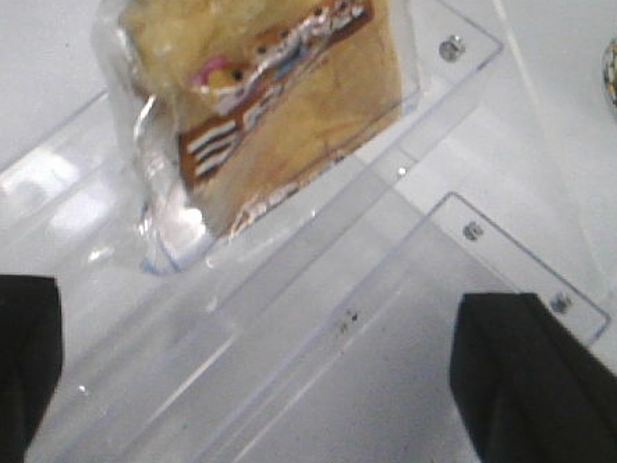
From where the picture was taken, the spot at pixel (x=177, y=370) is about 300 mm away.
Seen from the camera, the spot at pixel (x=561, y=332) lies at a depth of 101 mm.
Out of the spot at pixel (x=131, y=405) and the spot at pixel (x=85, y=3), closest to the camera is the spot at pixel (x=131, y=405).
The spot at pixel (x=380, y=313) has a depth from the camera of 312 mm.
From the look of it, the spot at pixel (x=126, y=452) is 285 mm from the camera.
Seen from the camera, the spot at pixel (x=322, y=347) lies at a depth of 305 mm.
